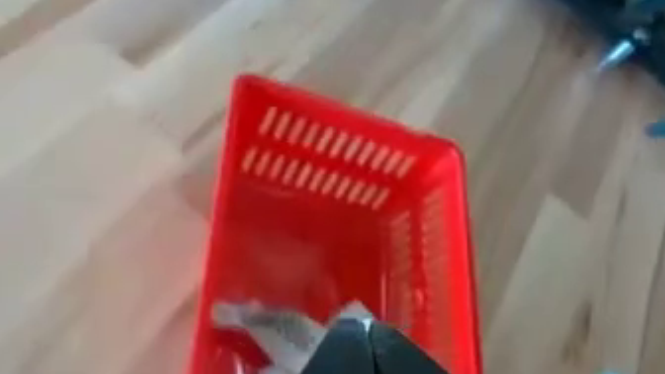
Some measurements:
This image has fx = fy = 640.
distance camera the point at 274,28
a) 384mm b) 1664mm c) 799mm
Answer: a)
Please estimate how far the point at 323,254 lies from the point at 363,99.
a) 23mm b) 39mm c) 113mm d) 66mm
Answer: c)
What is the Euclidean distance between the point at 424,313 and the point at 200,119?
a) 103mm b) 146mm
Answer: b)
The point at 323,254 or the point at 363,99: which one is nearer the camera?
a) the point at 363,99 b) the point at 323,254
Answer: b)
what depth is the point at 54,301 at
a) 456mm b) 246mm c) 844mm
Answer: b)
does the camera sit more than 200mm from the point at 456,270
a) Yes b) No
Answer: a)
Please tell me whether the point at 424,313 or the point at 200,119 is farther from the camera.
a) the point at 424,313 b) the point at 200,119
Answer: b)
